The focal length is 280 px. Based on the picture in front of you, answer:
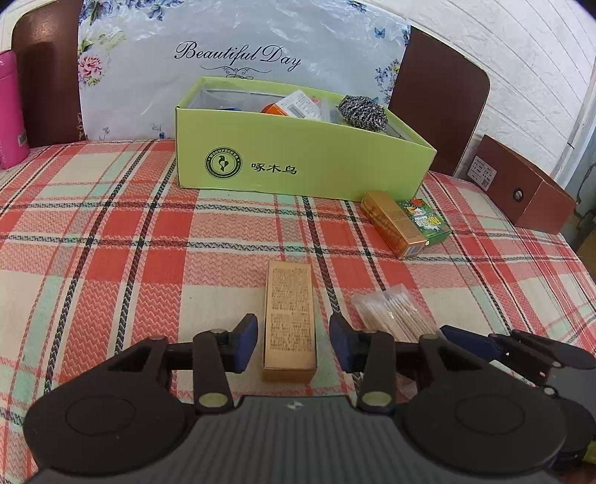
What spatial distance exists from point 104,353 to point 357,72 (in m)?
0.45

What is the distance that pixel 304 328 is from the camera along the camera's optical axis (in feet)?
0.49

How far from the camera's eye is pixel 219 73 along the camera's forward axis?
0.32 meters

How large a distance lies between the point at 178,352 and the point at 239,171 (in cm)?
21.8

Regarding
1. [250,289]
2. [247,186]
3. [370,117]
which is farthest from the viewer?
[370,117]

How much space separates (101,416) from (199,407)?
0.03 m

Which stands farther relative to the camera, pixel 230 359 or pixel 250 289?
pixel 250 289

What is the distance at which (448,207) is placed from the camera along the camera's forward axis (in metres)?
0.37

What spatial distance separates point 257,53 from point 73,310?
36.6 centimetres

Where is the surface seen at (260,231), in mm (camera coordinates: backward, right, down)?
(-249, -31, -19)

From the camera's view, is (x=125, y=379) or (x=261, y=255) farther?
(x=261, y=255)

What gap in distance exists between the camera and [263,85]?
0.34 meters

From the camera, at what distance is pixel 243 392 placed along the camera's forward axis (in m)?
0.15

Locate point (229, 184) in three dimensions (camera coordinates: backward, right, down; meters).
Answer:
(-0.275, -0.067, -0.070)

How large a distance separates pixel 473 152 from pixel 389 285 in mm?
477

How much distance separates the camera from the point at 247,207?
0.27m

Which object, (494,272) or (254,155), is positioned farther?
(494,272)

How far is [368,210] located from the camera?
298 mm

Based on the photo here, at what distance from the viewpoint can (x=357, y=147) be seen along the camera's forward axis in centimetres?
26.3

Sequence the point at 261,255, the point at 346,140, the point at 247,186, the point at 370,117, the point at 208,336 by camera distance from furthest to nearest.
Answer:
1. the point at 370,117
2. the point at 247,186
3. the point at 346,140
4. the point at 261,255
5. the point at 208,336

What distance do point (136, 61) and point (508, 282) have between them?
593 mm

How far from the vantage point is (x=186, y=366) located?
87 mm

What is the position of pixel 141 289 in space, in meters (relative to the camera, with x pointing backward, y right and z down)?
(-0.181, -0.112, 0.027)
